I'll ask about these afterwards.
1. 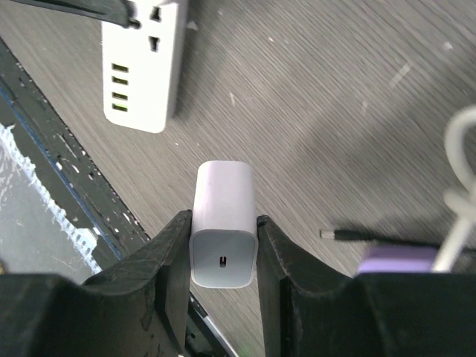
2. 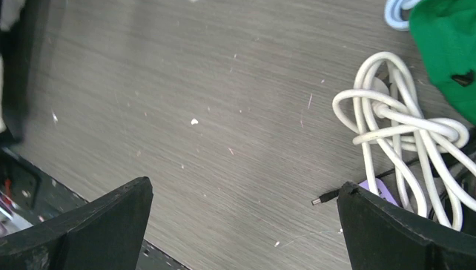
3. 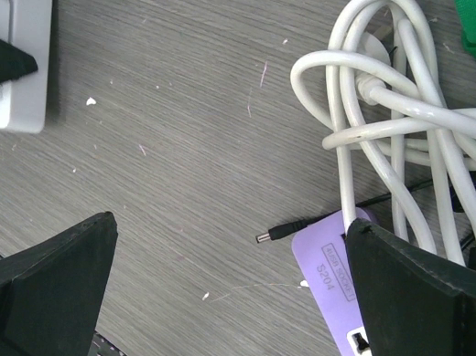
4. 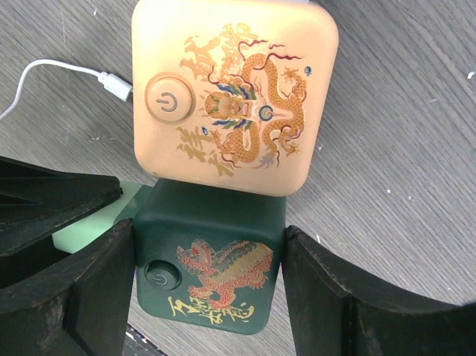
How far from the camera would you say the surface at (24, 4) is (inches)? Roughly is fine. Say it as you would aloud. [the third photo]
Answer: eleven inches
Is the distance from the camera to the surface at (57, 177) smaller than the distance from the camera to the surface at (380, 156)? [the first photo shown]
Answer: no
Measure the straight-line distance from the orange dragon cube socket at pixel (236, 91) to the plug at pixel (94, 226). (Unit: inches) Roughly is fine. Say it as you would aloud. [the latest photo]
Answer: four inches
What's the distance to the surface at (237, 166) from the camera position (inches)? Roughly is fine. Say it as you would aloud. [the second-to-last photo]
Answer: eleven inches
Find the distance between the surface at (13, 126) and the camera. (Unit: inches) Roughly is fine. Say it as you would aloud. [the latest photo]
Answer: nine inches
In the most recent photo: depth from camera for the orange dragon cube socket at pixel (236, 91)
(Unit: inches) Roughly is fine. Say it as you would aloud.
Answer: four inches
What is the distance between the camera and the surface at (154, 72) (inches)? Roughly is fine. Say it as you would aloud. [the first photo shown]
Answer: nine inches
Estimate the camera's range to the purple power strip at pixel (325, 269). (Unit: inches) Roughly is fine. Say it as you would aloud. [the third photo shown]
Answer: nine inches
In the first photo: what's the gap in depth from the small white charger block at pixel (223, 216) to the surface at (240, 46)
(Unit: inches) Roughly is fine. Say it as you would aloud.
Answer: four inches
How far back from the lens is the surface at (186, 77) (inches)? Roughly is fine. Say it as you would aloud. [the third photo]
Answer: eleven inches
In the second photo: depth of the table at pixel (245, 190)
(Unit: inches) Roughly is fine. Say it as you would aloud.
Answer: fifteen inches
